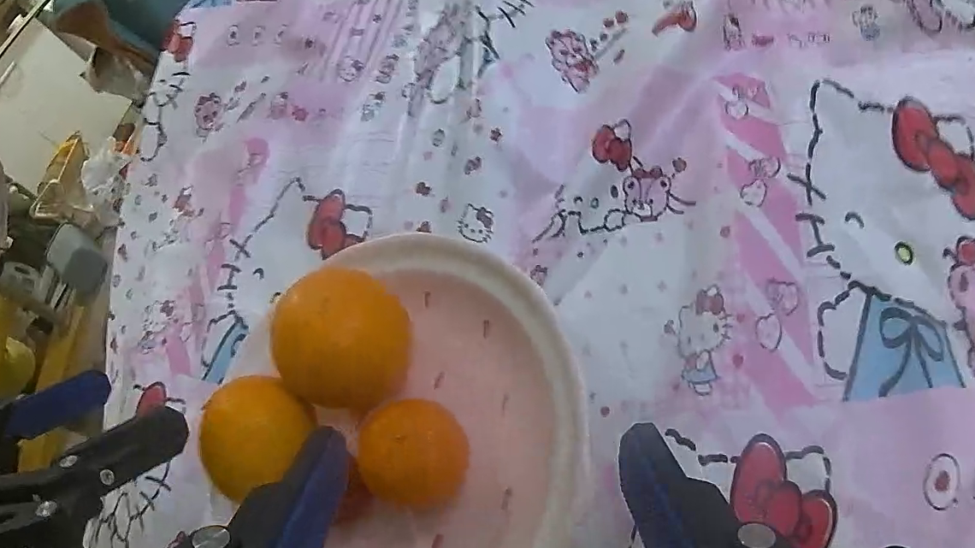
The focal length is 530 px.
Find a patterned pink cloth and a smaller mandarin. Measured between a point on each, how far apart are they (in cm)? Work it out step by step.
Patterned pink cloth: pixel (814, 103), depth ≈ 18.6 cm
Smaller mandarin: pixel (410, 443), depth ≈ 19.1 cm
Difference across the image ≈ 22.2 cm
Depth difference = 19.1 - 18.6 = 0.5 cm
Straight-line distance = √(difference across the image² + depth difference²) = √(22.2² + 0.5²) = 22.2 cm
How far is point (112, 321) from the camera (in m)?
0.39
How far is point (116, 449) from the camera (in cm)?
13.4
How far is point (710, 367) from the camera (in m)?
0.17
